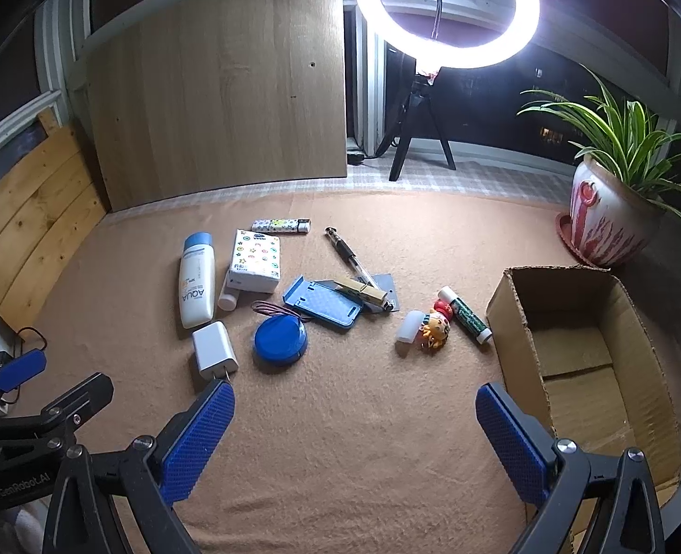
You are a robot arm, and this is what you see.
How far away does the surface at (396, 410) sit from the point where this was shot (inches)? Spell it out.
Eight inches.
Need depth of the surface at (354, 427) from the camera. (Unit: inches) Spell it out.
Eight inches.
What's the camera depth reading for the surface at (523, 326) (inches)? Spell it out.
Seven inches.
Which of the surface at (314, 81) and the surface at (378, 168) is at the front, depth-wise?
The surface at (314, 81).
Are the camera and the surface at (472, 98) separated by more than 8 inches? Return a boolean.
True
What's the camera's distance to the surface at (302, 245) (inches)? Spell it out.
Fourteen inches.
What's the 3D distance the surface at (396, 410) to the surface at (314, 81) (inches)? Spell it out.
Nineteen inches.
Distance between the surface at (302, 245) and the surface at (354, 427) please
(Unit: inches) Spell it out.
Nine inches.
